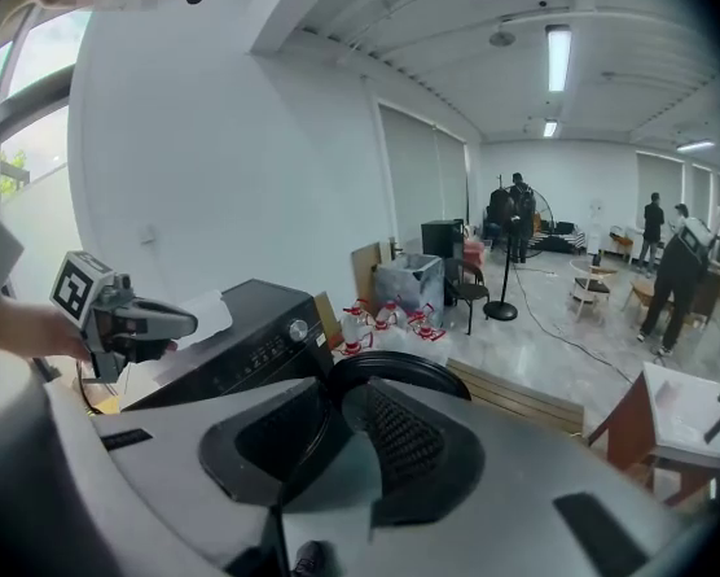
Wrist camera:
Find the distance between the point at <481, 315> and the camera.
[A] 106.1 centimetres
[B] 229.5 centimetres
B

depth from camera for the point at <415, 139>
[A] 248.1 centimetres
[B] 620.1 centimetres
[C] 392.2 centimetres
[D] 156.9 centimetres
A

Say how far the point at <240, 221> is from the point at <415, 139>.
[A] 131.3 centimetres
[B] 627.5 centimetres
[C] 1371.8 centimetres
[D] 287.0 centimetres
D

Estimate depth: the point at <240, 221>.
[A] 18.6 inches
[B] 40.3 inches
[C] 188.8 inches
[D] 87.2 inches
B

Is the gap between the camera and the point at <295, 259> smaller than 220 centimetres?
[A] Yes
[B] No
A

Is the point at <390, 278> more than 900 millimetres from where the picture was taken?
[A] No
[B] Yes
B

